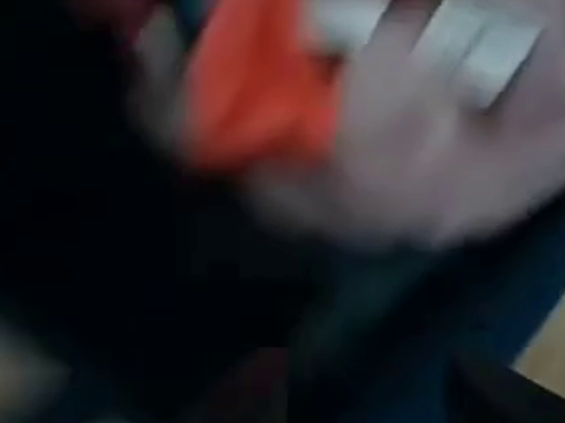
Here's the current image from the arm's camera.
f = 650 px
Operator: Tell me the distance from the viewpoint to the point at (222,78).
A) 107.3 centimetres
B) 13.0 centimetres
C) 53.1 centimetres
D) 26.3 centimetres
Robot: D) 26.3 centimetres
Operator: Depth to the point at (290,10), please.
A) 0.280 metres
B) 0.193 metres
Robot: A) 0.280 metres
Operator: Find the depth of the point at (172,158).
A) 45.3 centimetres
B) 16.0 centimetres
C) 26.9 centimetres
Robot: C) 26.9 centimetres
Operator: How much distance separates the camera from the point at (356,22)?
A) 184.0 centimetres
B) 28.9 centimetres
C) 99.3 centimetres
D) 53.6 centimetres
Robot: B) 28.9 centimetres
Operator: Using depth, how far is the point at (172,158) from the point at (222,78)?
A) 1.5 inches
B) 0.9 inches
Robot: A) 1.5 inches
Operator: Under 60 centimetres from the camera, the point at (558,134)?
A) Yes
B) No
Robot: A) Yes
